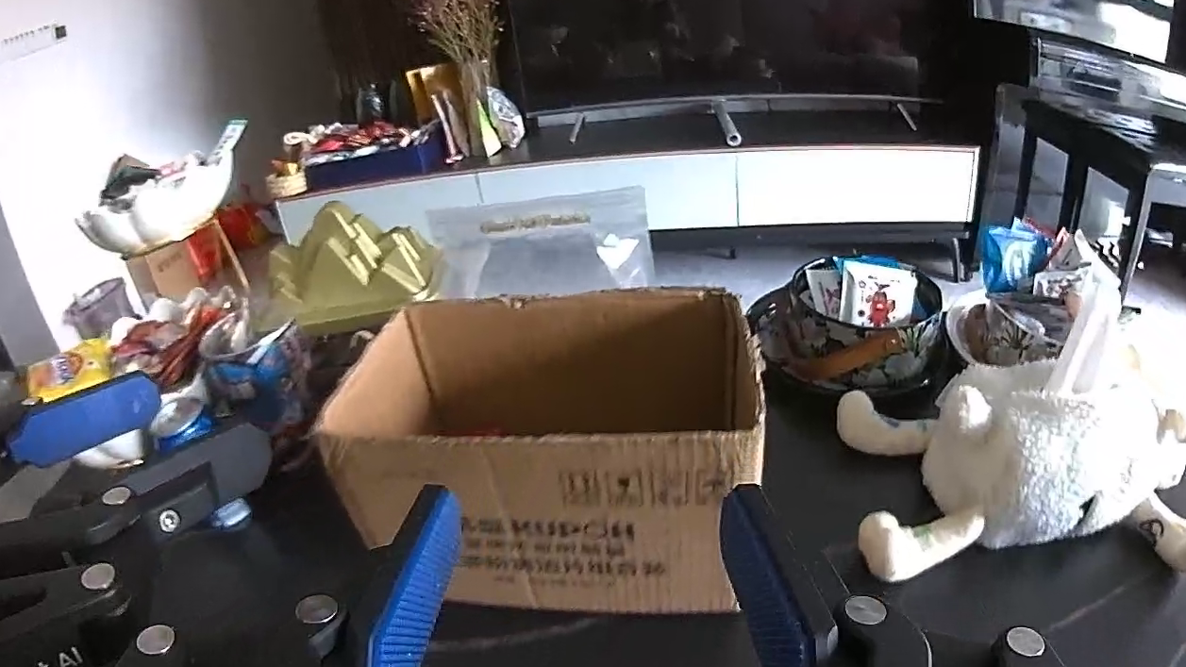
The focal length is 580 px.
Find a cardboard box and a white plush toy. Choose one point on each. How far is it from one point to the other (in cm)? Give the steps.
Cardboard box: at (546, 420), depth: about 43.8 cm
White plush toy: at (1024, 462), depth: about 28.3 cm
Gap in the image plane: about 30.4 cm
Depth gap = 43.8 - 28.3 = 15.5 cm
Straight-line distance = sqrt(gap in the image plane^2 + depth gap^2) = sqrt(30.4^2 + 15.5^2) = 34.1 cm
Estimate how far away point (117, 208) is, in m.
0.42
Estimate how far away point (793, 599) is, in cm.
8.2
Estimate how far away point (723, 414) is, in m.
0.41
